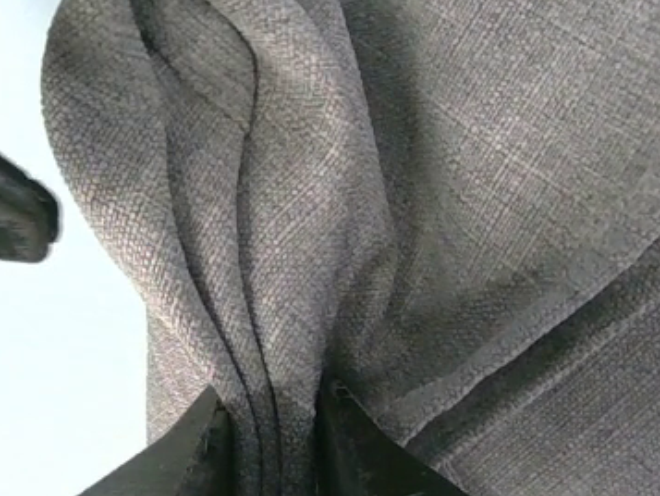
depth check: the point at 477,313 vs the point at 32,104, which is farther
Reply in plain English.
Between the point at 477,313 and the point at 32,104, the more distant from the lens is the point at 32,104.
How far is the point at 328,106 from the point at 477,313? A rough figure will do. Reply in plain English.
The distance from the point at 328,106 to the point at 477,313 is 5 cm.
Give the depth of the point at 91,121 relative to the camera. A rough figure will do. Reply in plain English.
In camera coordinates, the point at 91,121 has a depth of 12 cm.
Of the two, the point at 387,411 and the point at 100,126, which is closest to the camera? Reply in plain English.
In the comparison between the point at 387,411 and the point at 100,126, the closer to the camera is the point at 100,126.
How far does the point at 466,0 lie from the point of view of this shot? A rough figure will do. Reply in plain English.
The depth of the point at 466,0 is 14 cm.
How far off is the point at 328,106 from whoever took this picture? A rough figure will do. Reply in plain English.
The distance between the camera and the point at 328,106 comes out to 14 cm.
What distance separates the point at 466,0 from the point at 32,104? A rough figure will do. Reply in plain English.
The actual distance between the point at 466,0 and the point at 32,104 is close to 12 cm.
